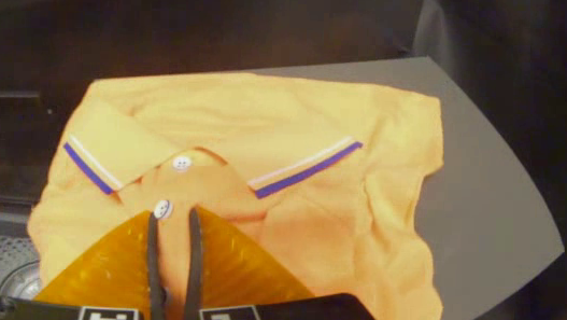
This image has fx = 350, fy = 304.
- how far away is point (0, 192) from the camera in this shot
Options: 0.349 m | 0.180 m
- 0.349 m
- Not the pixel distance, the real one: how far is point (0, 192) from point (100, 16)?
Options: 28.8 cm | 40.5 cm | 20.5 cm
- 40.5 cm
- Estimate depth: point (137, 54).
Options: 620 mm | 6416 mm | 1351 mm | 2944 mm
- 620 mm
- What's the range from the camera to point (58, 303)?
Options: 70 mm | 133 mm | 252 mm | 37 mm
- 70 mm
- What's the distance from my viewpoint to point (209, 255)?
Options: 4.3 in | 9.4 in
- 4.3 in
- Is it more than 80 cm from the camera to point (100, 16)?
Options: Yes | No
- No
